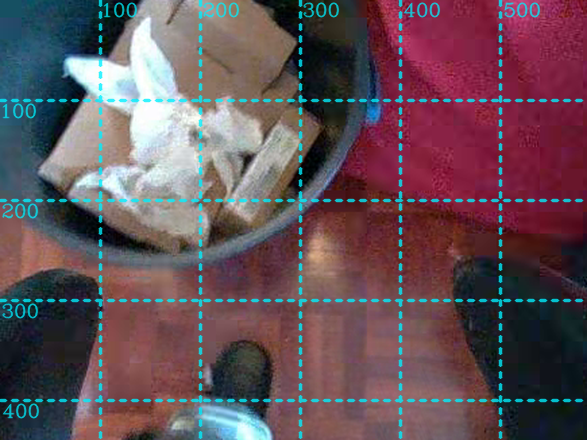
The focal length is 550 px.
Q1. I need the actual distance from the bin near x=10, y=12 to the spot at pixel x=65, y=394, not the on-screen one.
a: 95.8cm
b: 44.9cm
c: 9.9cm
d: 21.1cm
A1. b

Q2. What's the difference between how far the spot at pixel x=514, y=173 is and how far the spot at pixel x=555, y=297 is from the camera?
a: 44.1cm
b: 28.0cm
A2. a

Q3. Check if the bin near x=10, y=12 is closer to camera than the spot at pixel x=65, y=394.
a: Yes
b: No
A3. b

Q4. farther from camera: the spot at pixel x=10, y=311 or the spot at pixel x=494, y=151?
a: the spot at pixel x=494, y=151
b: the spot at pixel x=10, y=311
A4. a

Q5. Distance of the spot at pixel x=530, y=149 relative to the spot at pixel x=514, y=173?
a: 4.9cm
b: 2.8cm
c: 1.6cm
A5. a

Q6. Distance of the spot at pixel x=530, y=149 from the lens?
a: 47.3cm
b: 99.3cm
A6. a

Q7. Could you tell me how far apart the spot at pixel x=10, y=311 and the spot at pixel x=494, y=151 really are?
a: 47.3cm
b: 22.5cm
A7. a

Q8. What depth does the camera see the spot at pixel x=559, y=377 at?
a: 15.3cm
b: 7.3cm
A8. b

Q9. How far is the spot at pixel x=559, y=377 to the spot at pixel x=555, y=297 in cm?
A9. 1.1cm

